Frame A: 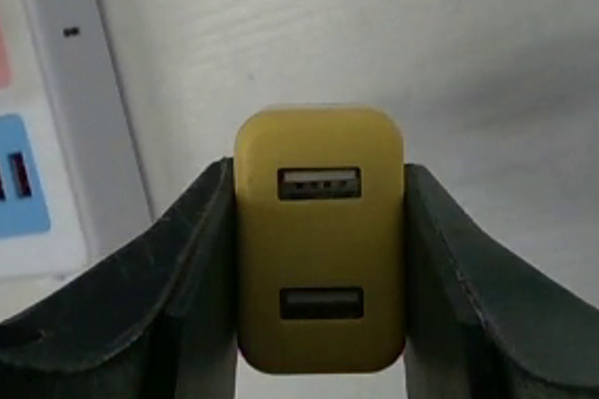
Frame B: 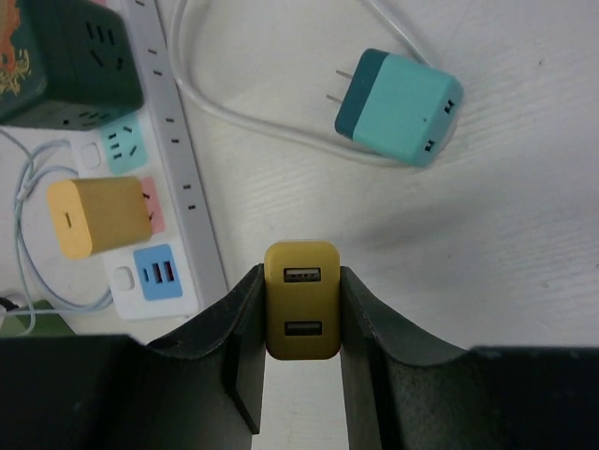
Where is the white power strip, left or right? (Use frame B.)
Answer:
Left
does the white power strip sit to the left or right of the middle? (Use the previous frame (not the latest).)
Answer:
Left
